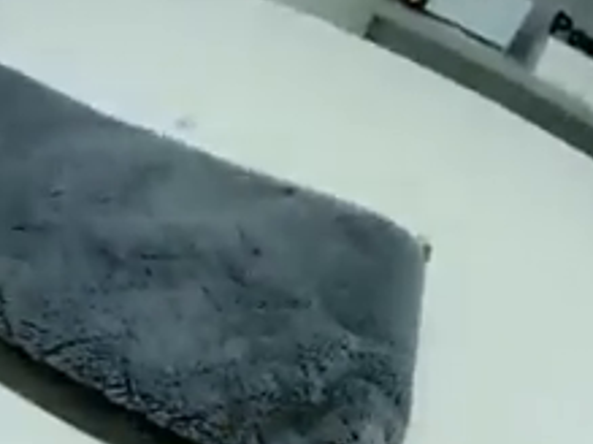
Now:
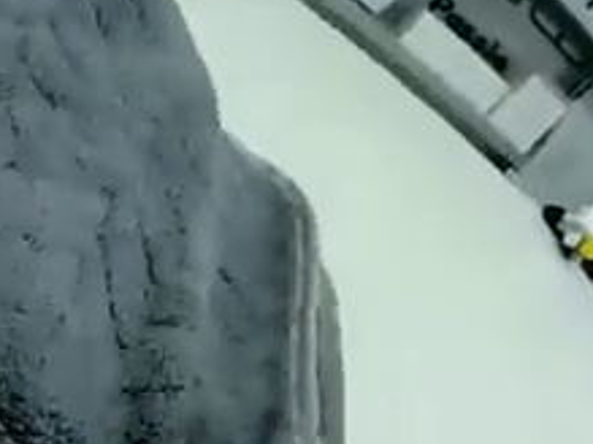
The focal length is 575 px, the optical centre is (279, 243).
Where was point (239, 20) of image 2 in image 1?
[413, 128]
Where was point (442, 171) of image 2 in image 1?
out of view
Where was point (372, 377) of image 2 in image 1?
[585, 428]
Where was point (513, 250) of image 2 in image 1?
out of view
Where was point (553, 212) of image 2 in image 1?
out of view
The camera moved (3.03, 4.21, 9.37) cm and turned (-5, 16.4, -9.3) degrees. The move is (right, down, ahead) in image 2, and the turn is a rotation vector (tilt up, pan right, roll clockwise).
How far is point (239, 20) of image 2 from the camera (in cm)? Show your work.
In image 1: (413, 128)
Lens distortion: too large to triangulate
Depth ≈ 49.6 cm
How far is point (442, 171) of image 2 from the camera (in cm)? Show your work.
In image 1: out of view, so can't triangulate
Depth ≈ 59.5 cm
